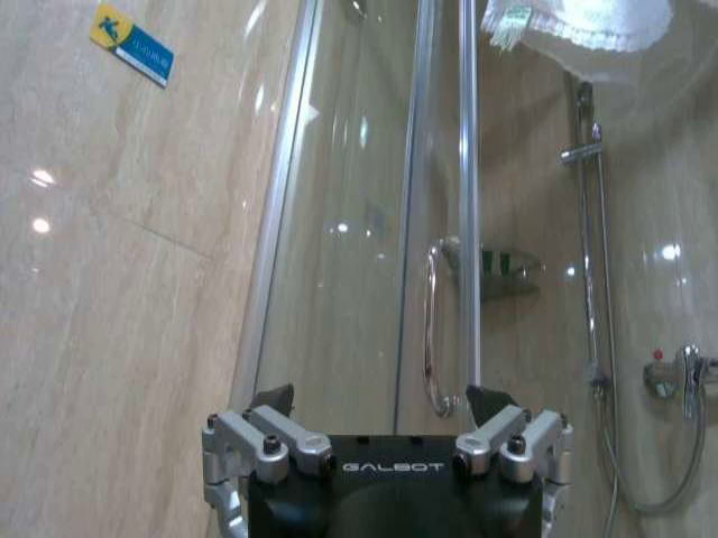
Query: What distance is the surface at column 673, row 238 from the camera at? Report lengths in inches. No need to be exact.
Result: 38 inches
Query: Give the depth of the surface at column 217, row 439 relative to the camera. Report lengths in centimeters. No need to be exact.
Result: 15 centimeters
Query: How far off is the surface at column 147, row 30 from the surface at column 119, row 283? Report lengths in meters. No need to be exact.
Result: 0.37 meters
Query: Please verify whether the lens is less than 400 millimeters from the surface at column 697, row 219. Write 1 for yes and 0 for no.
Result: 0
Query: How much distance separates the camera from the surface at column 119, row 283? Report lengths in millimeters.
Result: 606 millimeters
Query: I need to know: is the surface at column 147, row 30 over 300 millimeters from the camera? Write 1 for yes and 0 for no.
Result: 1
